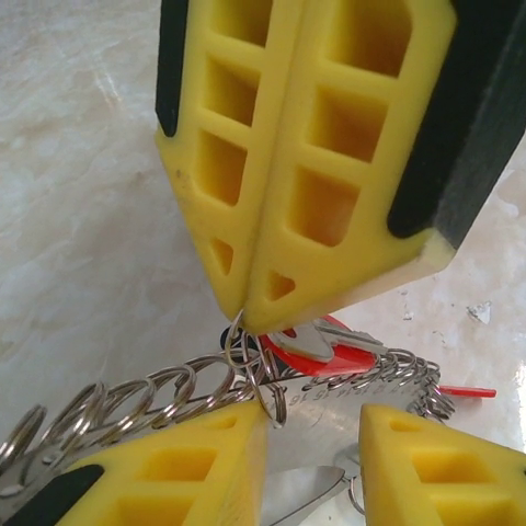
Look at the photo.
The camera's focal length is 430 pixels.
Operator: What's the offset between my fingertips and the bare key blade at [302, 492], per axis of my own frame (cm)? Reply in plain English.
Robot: 0.5 centimeters left, 11.0 centimeters down and 6.4 centimeters forward from the fingertips.
